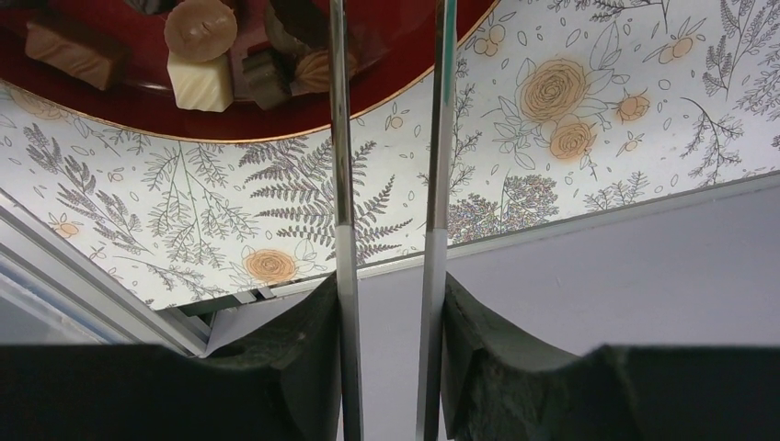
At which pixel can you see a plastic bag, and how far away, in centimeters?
Not found.

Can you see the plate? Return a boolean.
True

